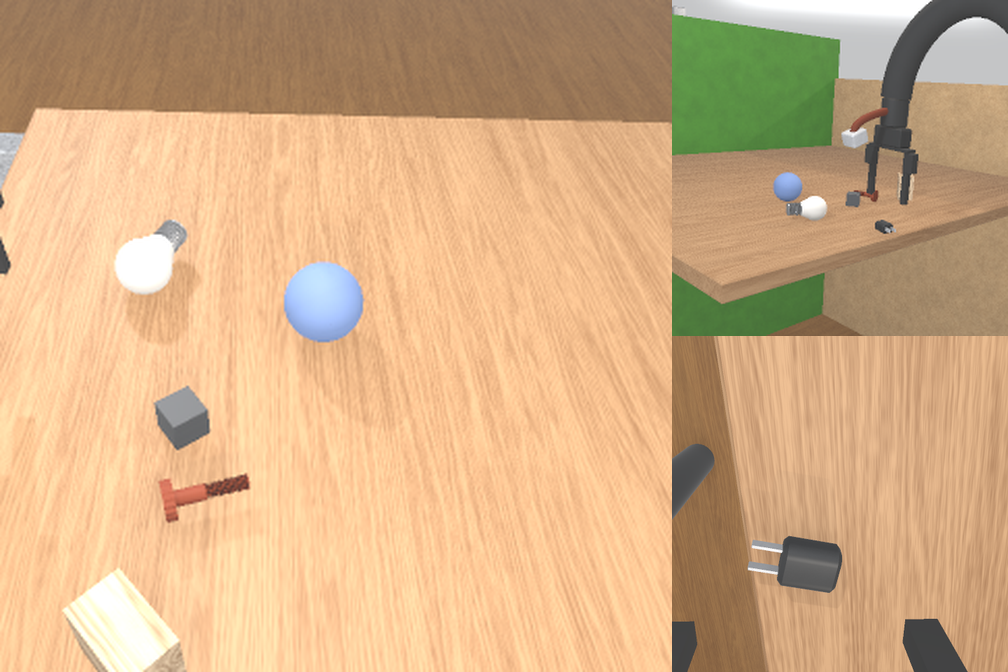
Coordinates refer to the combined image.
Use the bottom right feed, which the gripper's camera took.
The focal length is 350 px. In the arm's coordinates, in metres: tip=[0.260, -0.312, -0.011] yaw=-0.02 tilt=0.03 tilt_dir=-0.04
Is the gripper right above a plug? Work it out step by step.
Plug: at (802, 563)
Where the gripper would land: (796, 564)
Gap right in the image ≈ 0.003 m
Gap up in the image ≈ 0.000 m
Image right, in the arm's axes = (cos(yaw), sin(yaw)) = (cos(-0.02), sin(-0.02)) = (1.000, -0.020)
Image up, in the arm's axes = (-sin(yaw), cos(yaw)) = (0.020, 1.000)
Move = gap right × image right + gap up × image up = 0.003 × (1.000, -0.020) + 0.000 × (0.020, 1.000) = (0.003, 0.000) m
Goal = tip + move = (0.260, -0.312) + (0.003, 0.000) = (0.263, -0.312) m
Distance to move = √(0.003² + 0.000²) = 0.003 m
Lined up (within 0.02 m)? 0.003 < 0.02, so yes
